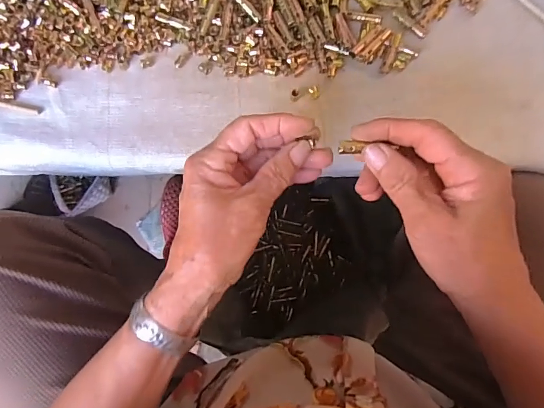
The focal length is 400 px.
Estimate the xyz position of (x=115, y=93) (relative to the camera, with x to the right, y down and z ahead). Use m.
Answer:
(-0.158, -0.111, 0.383)

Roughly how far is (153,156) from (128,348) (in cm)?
18.2

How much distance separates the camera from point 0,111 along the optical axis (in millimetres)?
371

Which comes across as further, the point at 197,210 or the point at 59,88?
the point at 59,88

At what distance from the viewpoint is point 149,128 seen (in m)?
0.38

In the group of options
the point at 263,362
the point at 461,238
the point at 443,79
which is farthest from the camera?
the point at 443,79

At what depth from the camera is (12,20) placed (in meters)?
0.36

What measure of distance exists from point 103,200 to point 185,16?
478 mm

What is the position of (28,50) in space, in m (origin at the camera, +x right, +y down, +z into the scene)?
(-0.245, -0.154, 0.372)

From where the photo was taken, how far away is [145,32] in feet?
1.27

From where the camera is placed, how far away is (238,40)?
39.2cm

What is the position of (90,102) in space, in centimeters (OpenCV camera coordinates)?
(-18.3, -10.2, 38.0)

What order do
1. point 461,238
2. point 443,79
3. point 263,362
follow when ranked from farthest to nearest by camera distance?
point 443,79, point 263,362, point 461,238

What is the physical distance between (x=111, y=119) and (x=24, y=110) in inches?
3.47

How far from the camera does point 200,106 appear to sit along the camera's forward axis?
38.7cm

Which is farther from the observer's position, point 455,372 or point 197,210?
point 455,372

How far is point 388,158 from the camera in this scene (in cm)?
26.9

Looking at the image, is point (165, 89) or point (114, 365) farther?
point (165, 89)

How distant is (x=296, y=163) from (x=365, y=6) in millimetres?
218

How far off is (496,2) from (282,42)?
218 mm

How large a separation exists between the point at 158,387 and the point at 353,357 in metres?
0.18

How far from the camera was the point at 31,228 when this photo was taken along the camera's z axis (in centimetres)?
33.8

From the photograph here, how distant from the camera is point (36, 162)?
37.3cm
